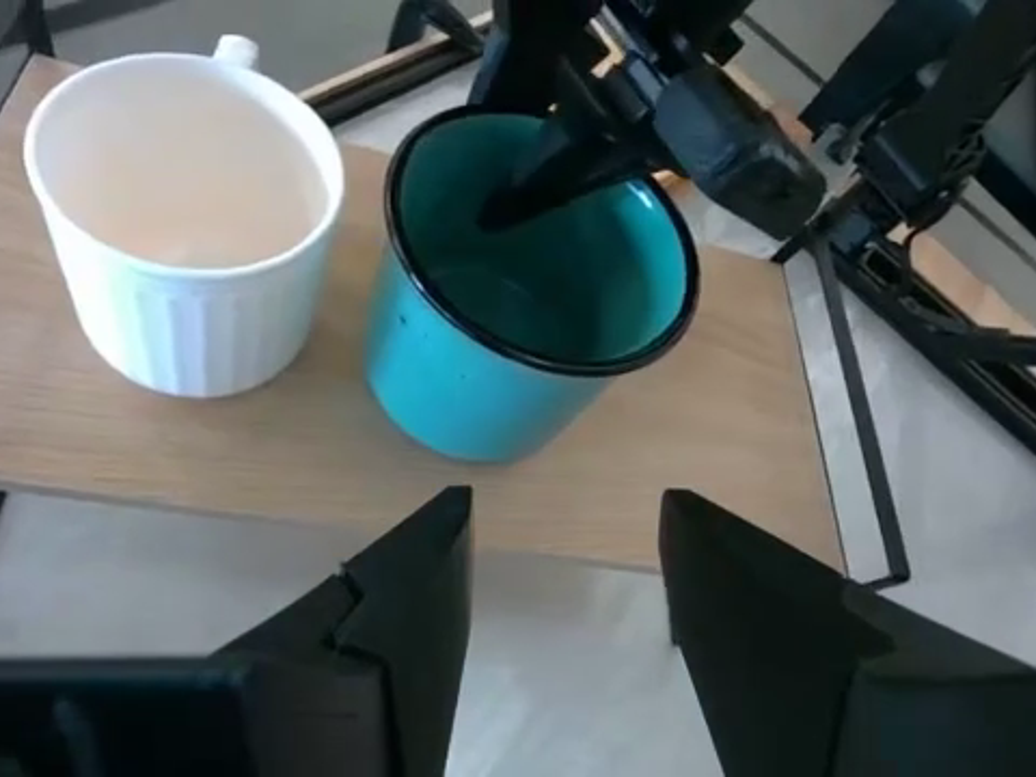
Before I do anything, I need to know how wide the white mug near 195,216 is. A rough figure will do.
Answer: 9cm
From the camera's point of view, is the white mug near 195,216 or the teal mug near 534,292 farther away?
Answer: the teal mug
